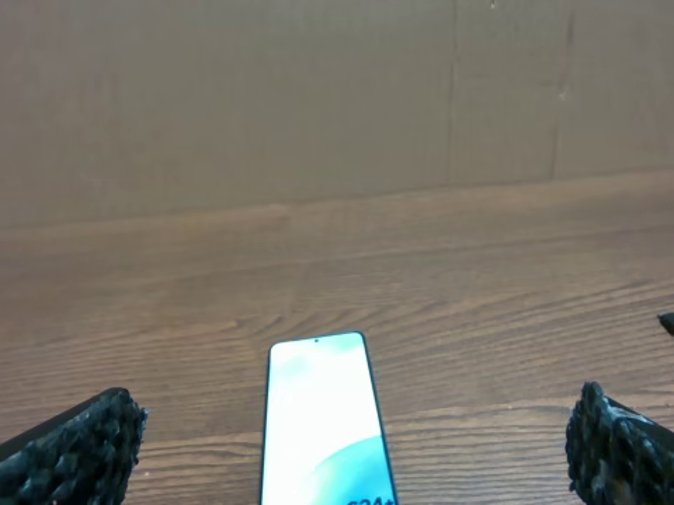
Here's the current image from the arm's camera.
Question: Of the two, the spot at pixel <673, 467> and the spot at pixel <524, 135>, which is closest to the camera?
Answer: The spot at pixel <673, 467>.

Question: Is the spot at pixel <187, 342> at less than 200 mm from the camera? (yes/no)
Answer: No.

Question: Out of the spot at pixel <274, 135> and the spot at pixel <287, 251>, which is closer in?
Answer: The spot at pixel <287, 251>.

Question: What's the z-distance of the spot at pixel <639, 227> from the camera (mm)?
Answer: 485 mm.

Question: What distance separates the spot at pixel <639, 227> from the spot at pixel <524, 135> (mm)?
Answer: 190 mm.

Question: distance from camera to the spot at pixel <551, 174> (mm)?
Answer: 623 mm.

